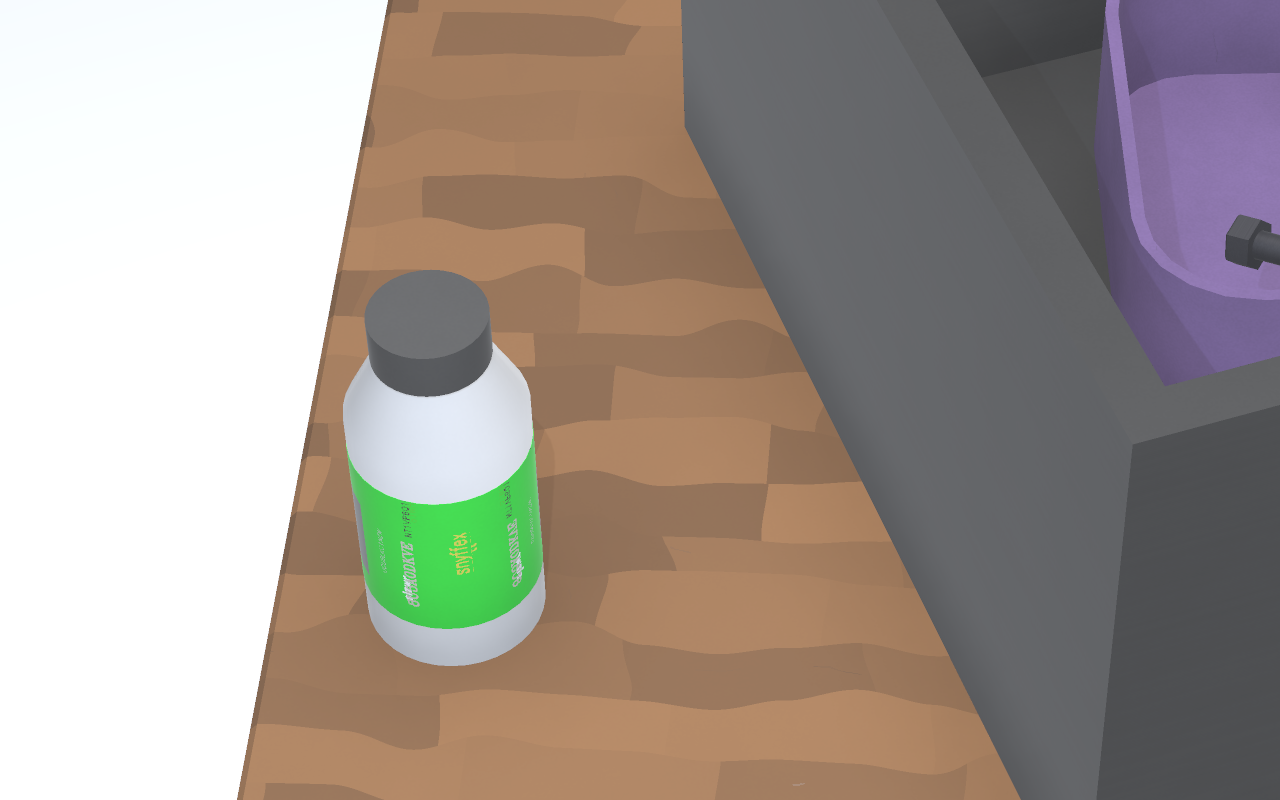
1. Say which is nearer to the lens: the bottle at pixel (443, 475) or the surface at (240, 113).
the bottle at pixel (443, 475)
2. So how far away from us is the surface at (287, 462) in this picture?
179.1 cm
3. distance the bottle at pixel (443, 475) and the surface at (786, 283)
15.5 cm
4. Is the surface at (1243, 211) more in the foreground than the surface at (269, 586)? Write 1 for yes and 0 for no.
1
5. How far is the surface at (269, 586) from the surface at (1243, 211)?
81.5 cm
